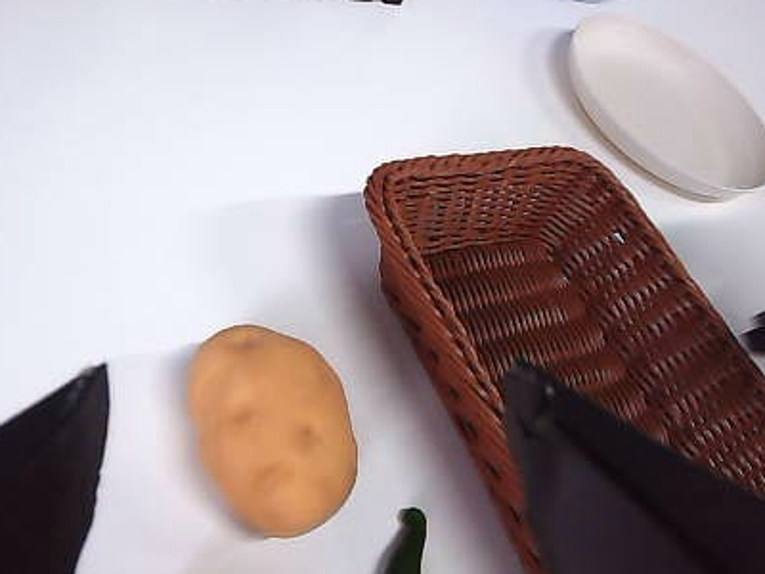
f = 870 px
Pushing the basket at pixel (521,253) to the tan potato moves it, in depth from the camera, closer
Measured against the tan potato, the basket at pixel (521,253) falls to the right in the image.
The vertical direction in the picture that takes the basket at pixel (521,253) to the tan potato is down.
